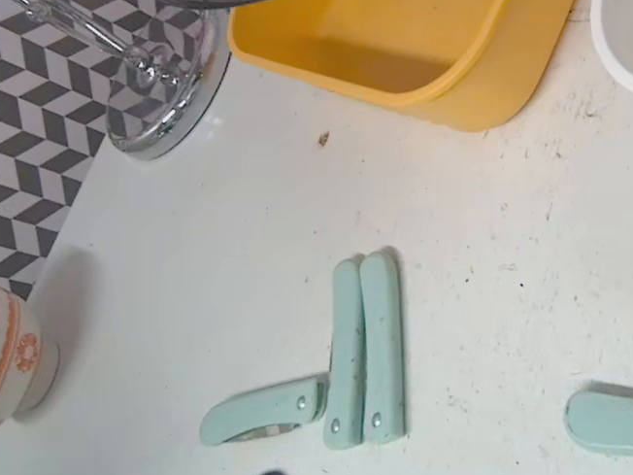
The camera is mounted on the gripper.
Input: Which one is less deep in the scene, the surface at 340,207 or the surface at 584,6?
Output: The surface at 584,6
Input: Estimate, in the real 3D scene, the distance from the surface at 382,322 to the surface at 537,350. A rough figure will do. Spell it out.
Output: Ninety-one millimetres
Input: If I'm looking through this camera, how far away is the surface at 1,322? A rough figure will do. Spell it out.
Output: Five hundred seventy-nine millimetres
Input: Tell me how far into the scene the surface at 537,350 sits, measured from the camera. A rough figure will do. Spell it out.
Output: Two hundred ninety-eight millimetres
Input: Guess how far the surface at 227,103 is from the lens. A rough figure will do. Spell it out.
Output: Five hundred fifty-six millimetres
Input: Which is at a greater distance from the camera, the surface at 477,65 or the surface at 382,322?
Output: The surface at 382,322
